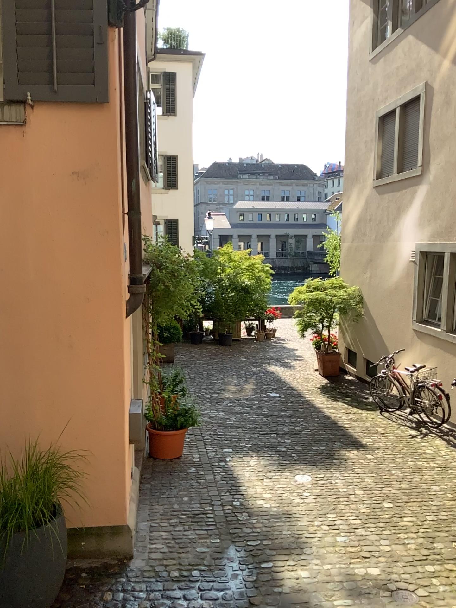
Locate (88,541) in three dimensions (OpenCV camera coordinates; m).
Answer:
(-1.13, 1.91, 4.03)

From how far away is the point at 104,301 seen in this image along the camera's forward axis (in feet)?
12.7

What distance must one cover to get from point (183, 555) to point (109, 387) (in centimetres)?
152

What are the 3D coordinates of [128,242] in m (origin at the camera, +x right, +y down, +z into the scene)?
(-0.79, -0.47, 3.95)

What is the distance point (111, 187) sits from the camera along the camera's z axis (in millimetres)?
3754

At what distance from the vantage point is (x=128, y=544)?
4.09m

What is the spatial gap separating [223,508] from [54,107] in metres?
3.81

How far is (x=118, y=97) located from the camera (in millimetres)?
3754

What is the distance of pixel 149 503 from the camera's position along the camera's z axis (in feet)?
16.1

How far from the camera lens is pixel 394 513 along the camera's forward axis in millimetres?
4812

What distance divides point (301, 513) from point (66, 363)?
2.63 m

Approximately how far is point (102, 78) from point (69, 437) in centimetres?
270

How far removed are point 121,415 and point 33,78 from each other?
2.60 metres

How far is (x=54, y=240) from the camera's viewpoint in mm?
3762

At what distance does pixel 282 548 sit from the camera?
4.23 m

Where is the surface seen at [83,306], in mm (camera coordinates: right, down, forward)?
(-1110, 32, 3834)

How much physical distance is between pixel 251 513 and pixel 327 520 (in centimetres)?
71

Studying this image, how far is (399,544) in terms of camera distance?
432 cm
